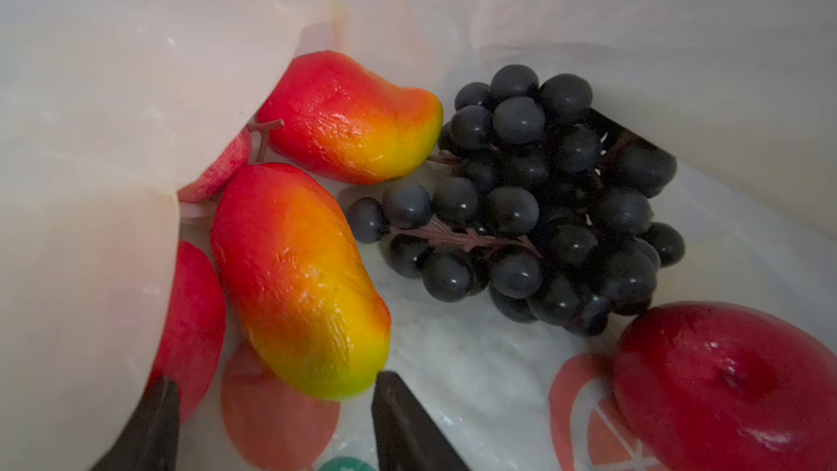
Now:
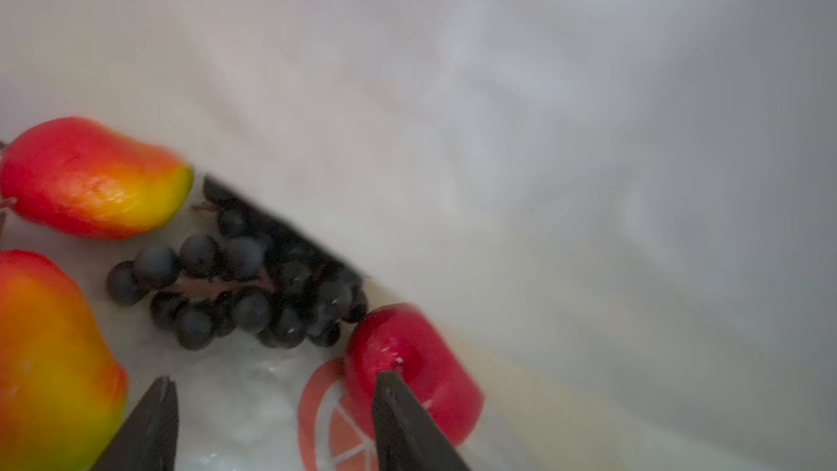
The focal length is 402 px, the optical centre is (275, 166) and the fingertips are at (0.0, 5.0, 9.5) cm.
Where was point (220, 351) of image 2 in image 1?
[458, 313]
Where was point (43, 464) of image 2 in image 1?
[328, 377]
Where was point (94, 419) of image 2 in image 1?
[373, 346]
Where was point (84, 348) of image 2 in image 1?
[357, 271]
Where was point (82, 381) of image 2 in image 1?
[362, 304]
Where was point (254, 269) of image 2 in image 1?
[529, 224]
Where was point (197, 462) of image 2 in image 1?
[441, 422]
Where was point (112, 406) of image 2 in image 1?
[385, 337]
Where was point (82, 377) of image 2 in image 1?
[361, 300]
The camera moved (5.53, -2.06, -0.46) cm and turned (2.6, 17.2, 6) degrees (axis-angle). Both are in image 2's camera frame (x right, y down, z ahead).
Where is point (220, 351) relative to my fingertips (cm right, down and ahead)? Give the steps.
Match in image 1: (458, 313)
Lens distortion: small
Corrected for the turn = (458, 313) rotated by (-2.6, -17.2, -6) degrees = (342, 307)
Shift in x = 342 - 220 = 122 px
Pixels from centre = 342 - 275 = 67 px
Depth = (focal length × move right - pixels from centre × move ahead) / shift = (402 × 5.53 - 67 × (-0.46)) / 122 = (2223.06 - (-30.82)) / 122 = 2253.88 / 122 = 18.5 cm
Right of the camera ≈ -2.5 cm
Down from the camera ≈ 7.9 cm
From the fingertips = (right, down, depth) - fingertips = (-2.5, 7.9, 18.5) - (0.0, 5.0, 9.5) = (-2.5, 2.9, 9.0) cm
Between the fingers? no
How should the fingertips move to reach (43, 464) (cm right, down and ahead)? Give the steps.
Match in image 1: (328, 377)
Lens distortion: small
Corrected for the turn = (328, 377) rotated by (-2.6, -17.2, -6) degrees = (230, 400)
Shift in x = 230 - 43 = 187 px
Pixels from centre = 230 - 275 = -45 px
Depth = (focal length × move right - pixels from centre × move ahead) / shift = (402 × 5.53 - (-45) × (-0.46)) / 187 = (2223.06 - 20.7) / 187 = 2202.36 / 187 = 11.8 cm
Right of the camera ≈ -6.8 cm
Down from the camera ≈ 8.2 cm
From the fingertips = (right, down, depth) - fingertips = (-6.8, 8.2, 11.8) - (0.0, 5.0, 9.5) = (-6.8, 3.2, 2.3) cm
Between the fingers? no
